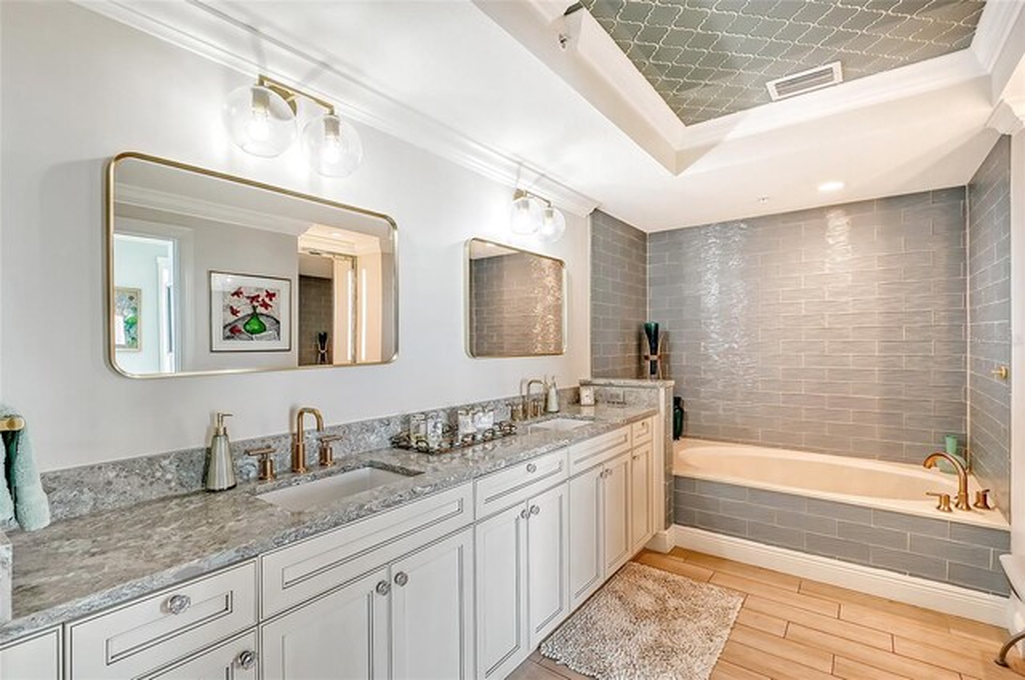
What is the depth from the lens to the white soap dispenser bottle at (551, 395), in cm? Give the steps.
Edge pixels: (552, 376), (552, 413)
Real size across the view ≈ 23.3 cm
Size in pixels = 413 − 376 = 37 px
Focal length ≈ 470 px
Depth = focal length × real size ÷ size in pixels = 470 × 23.3 ÷ 37 = 296.0 cm
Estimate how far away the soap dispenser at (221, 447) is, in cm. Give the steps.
Edge pixels: (220, 412), (220, 491)
Real size across the view ≈ 24.6 cm
Size in pixels = 491 − 412 = 79 px
Depth = focal length × real size ÷ size in pixels = 470 × 24.6 ÷ 79 = 146.4 cm
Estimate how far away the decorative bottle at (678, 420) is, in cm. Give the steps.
Edge pixels: (678, 396), (678, 440)
Real size across the view ≈ 39.0 cm
Size in pixels = 440 − 396 = 44 px
Depth = focal length × real size ÷ size in pixels = 470 × 39.0 ÷ 44 = 416.6 cm
